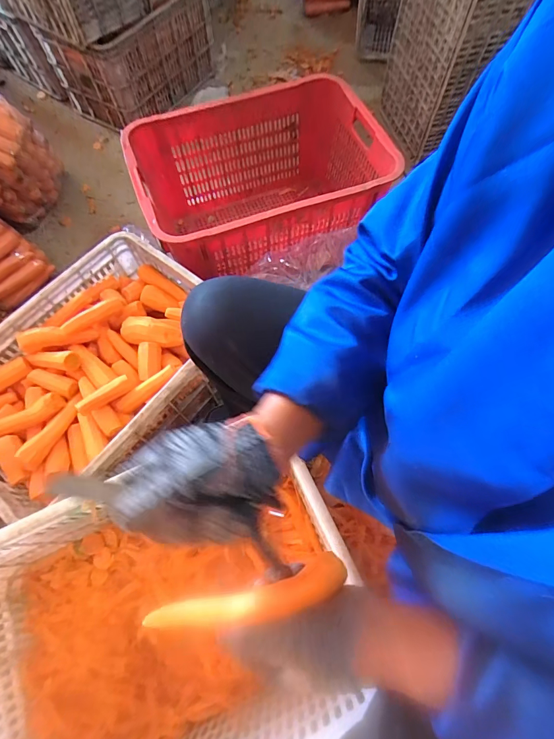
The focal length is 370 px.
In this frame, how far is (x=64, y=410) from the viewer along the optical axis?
2.301 ft

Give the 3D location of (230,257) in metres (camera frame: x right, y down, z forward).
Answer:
(-0.116, -0.278, 0.925)

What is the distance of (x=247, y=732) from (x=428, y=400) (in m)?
0.62

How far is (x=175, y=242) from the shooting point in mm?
803

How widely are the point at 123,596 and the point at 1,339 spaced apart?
1.843ft

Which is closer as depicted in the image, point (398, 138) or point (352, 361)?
point (352, 361)

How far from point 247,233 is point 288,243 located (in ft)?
0.39

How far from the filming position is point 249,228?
0.83 m

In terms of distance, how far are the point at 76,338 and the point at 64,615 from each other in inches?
21.05

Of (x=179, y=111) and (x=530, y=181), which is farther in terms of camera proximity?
(x=179, y=111)

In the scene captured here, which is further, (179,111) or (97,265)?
(179,111)

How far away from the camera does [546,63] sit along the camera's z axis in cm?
17.3

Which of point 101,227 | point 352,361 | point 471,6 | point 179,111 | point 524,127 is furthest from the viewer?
point 101,227

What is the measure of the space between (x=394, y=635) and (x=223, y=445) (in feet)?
0.65

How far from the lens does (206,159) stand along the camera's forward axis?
1.16 m

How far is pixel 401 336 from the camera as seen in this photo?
0.984 feet

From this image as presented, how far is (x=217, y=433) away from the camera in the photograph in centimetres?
29.5

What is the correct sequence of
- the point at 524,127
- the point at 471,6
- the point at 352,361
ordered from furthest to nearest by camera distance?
the point at 471,6 → the point at 352,361 → the point at 524,127

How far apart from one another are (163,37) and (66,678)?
2367 millimetres

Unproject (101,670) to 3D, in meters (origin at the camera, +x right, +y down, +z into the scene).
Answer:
(-0.319, 0.548, 0.676)

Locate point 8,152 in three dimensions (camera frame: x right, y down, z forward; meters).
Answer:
(-0.781, -0.631, 1.082)

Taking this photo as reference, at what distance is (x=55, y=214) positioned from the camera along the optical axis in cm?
129.2

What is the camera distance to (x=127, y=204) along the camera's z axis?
4.372 feet
